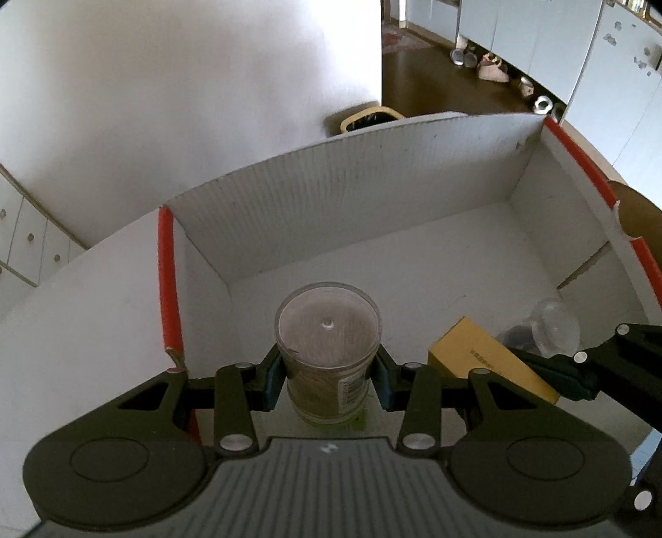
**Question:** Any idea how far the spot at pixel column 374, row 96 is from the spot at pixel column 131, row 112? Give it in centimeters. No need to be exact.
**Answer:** 82 centimeters

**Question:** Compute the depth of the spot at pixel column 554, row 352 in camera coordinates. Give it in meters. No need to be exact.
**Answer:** 0.13 meters

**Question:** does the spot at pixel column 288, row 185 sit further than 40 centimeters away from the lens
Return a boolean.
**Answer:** false

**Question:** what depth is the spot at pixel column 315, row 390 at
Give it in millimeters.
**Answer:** 116 millimeters

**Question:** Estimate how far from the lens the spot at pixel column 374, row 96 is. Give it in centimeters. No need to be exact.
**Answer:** 101 centimeters

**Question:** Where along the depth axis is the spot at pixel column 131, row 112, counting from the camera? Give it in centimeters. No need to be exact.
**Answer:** 65 centimeters

